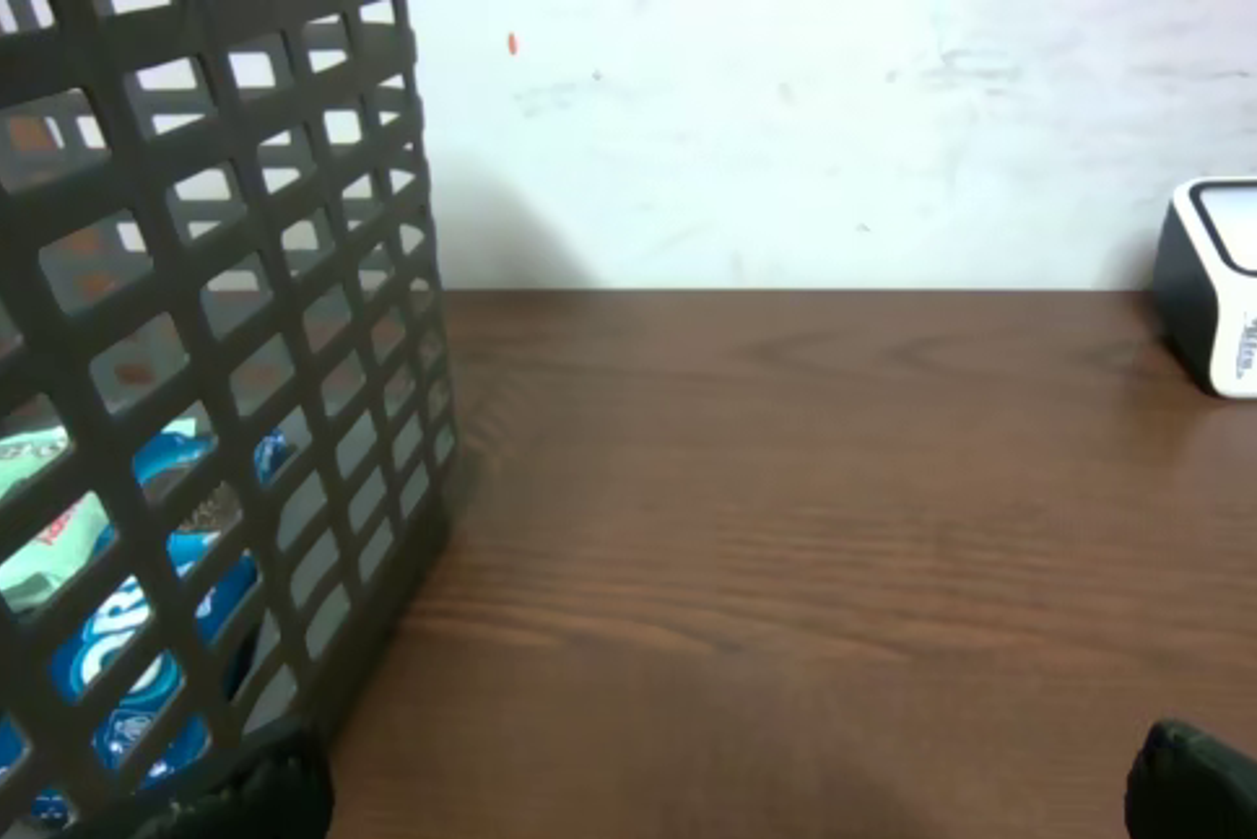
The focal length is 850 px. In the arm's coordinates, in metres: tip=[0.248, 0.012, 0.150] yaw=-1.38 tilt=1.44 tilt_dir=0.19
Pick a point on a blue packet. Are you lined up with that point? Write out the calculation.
Blue packet: pixel (120, 624)
Spot straight below the gripper: below the image
Offset right in the image ≈ -0.136 m
Offset up in the image ≈ 0.076 m
Image right, in the arm's axes = (cos(yaw), sin(yaw)) = (cos(-1.38), sin(-1.38)) = (0.190, -0.982)
Image up, in the arm's axes = (-sin(yaw), cos(yaw)) = (0.982, 0.190)
Move = offset right × image right + offset up × image up = -0.136 × (0.190, -0.982) + 0.076 × (0.982, 0.190) = (0.049, 0.148) m
Target = tip + move = (0.248, 0.012) + (0.049, 0.148) = (0.297, 0.160) m
Distance to move = √(0.049² + 0.148²) = 0.156 m
Lined up (within 0.02 m)? 0.156 ≥ 0.02, so no
